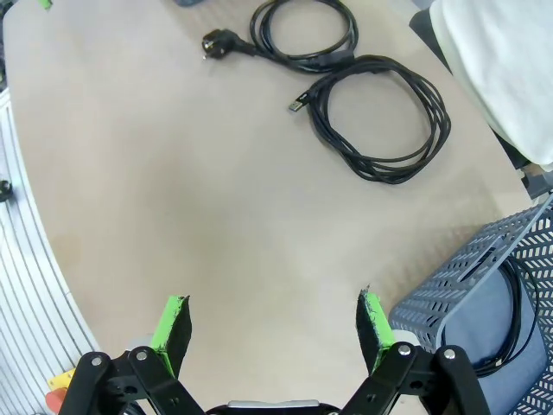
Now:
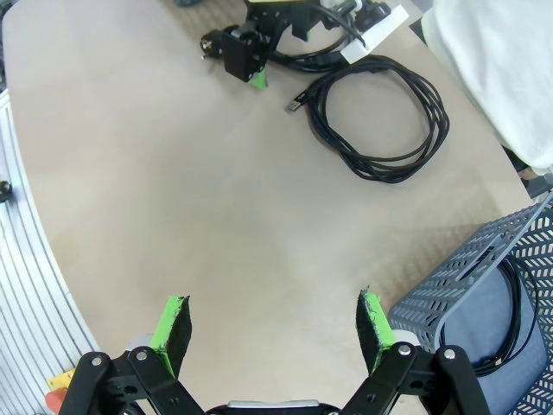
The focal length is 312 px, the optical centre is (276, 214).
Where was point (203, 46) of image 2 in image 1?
[205, 46]
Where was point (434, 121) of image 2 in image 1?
[435, 122]
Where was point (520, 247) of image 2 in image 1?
[521, 248]
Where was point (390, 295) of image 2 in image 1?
[390, 295]
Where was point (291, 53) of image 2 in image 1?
[293, 53]
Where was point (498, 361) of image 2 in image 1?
[499, 362]
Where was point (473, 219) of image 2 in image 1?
[474, 220]
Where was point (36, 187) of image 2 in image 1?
[37, 186]
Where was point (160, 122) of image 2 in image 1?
[161, 122]
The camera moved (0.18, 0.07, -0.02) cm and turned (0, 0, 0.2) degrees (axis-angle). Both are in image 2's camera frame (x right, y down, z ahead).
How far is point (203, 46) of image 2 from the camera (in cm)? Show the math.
In image 1: (205, 46)
Lens distortion: too large to triangulate
Estimated depth: about 34.8 cm
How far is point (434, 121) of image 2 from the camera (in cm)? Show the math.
In image 1: (435, 122)
Lens distortion: too large to triangulate
Estimated depth: about 34.8 cm
